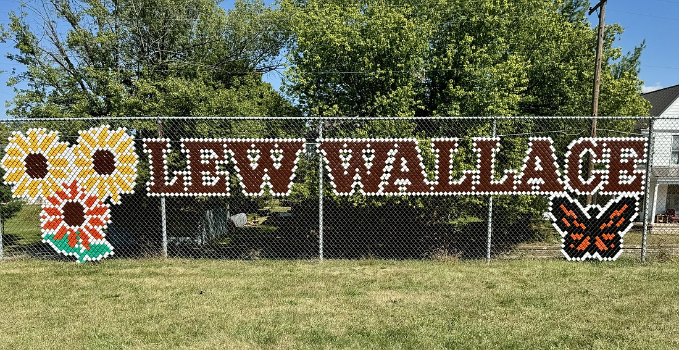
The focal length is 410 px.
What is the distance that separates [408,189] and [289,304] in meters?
2.61

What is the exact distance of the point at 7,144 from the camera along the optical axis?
6.10 meters

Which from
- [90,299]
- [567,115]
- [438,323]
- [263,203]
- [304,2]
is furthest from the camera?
[304,2]

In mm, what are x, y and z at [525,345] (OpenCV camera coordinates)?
(1585, 1451, 3480)

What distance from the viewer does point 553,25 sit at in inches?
451

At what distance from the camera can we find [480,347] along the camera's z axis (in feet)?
11.3

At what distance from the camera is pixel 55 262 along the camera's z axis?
20.6 ft

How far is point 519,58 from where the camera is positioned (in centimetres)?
984

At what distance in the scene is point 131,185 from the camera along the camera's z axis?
618cm

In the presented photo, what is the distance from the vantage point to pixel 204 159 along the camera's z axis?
6148 millimetres

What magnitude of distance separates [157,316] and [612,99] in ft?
41.4

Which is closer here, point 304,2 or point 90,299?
point 90,299

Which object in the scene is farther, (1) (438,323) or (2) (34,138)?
(2) (34,138)

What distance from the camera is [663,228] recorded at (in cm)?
1471

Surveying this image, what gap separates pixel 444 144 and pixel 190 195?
394cm

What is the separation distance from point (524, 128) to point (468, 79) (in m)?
1.62

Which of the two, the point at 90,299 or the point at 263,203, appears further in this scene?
the point at 263,203

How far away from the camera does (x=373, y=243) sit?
838 centimetres

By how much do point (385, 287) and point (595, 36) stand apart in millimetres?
11979

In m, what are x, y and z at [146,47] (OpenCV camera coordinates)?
(-4.67, -3.09, 9.90)

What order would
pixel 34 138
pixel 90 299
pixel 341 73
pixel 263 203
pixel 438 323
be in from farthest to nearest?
pixel 341 73
pixel 263 203
pixel 34 138
pixel 90 299
pixel 438 323

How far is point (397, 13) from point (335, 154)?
481 cm

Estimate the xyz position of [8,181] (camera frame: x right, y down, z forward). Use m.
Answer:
(-4.87, 0.09, 6.01)
